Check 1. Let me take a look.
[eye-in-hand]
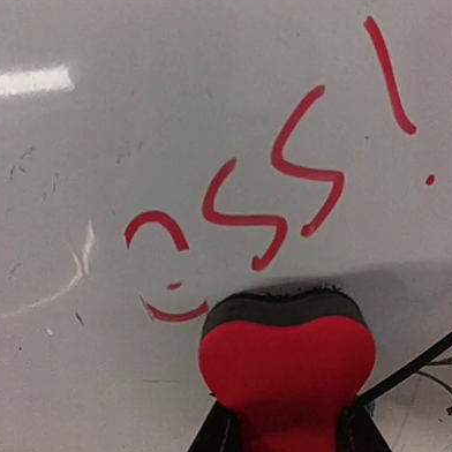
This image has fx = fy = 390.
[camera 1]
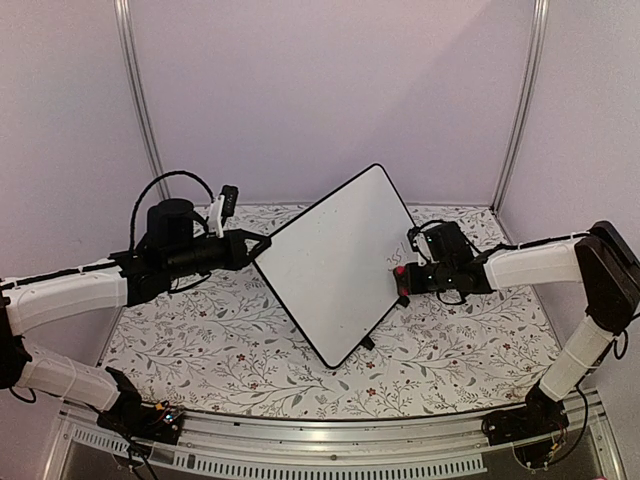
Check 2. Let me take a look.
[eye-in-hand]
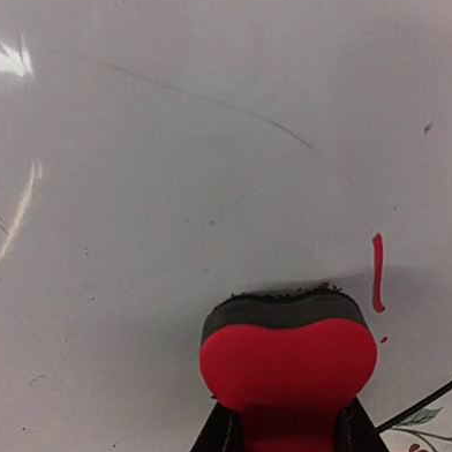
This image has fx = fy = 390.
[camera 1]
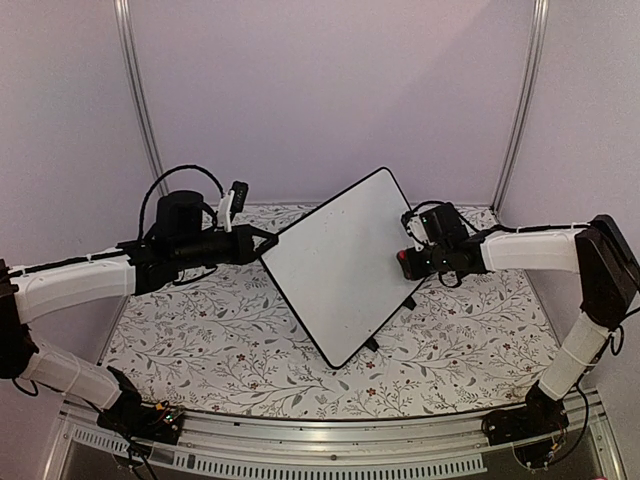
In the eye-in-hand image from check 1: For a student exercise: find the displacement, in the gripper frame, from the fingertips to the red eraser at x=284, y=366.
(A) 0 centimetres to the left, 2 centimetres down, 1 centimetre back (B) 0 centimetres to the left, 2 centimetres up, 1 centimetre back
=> B
